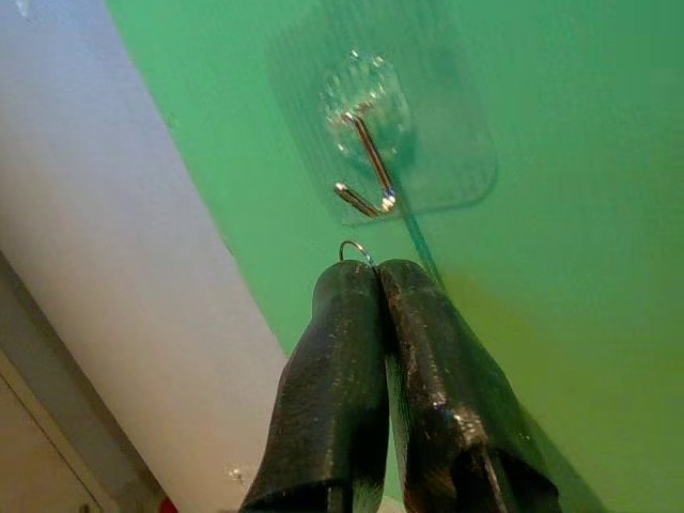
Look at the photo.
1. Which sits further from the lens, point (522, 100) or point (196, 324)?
point (196, 324)
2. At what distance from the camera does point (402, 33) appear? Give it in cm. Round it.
9
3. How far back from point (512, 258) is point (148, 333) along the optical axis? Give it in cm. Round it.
26
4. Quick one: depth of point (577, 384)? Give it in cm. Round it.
10
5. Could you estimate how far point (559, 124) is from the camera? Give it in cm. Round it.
8
